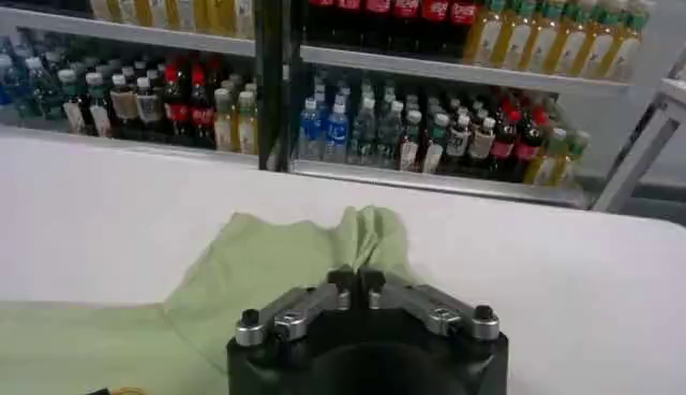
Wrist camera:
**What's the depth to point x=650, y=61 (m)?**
About 0.877 meters from the camera.

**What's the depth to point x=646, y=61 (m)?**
About 0.882 meters from the camera.

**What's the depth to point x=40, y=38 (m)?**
About 0.950 meters from the camera.

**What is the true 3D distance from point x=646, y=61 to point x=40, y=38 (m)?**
The distance is about 1.585 meters.

